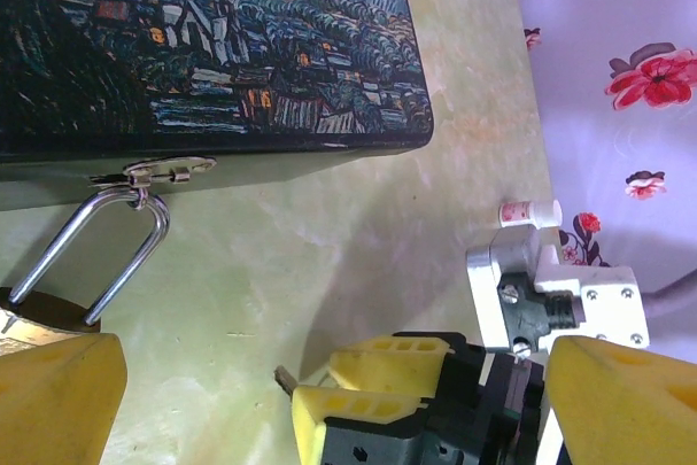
the 3d offset from hand to the polished metal latch at pixel x=175, y=169 in hand frame
A) right: 39 millimetres / up: 23 millimetres / forward: 28 millimetres B) right: 39 millimetres / down: 23 millimetres / forward: 28 millimetres C) left: 39 millimetres / down: 23 millimetres / forward: 28 millimetres D) left: 39 millimetres / up: 23 millimetres / forward: 28 millimetres
D) left: 39 millimetres / up: 23 millimetres / forward: 28 millimetres
40 millimetres forward along the gripper axis — would that still leave it short of the padlock at pixel x=22, y=318?
A) Yes B) No
B) No
lateral delta fingertips to the padlock at pixel x=22, y=318
A) left: 85 millimetres B) right: 85 millimetres
A) left: 85 millimetres
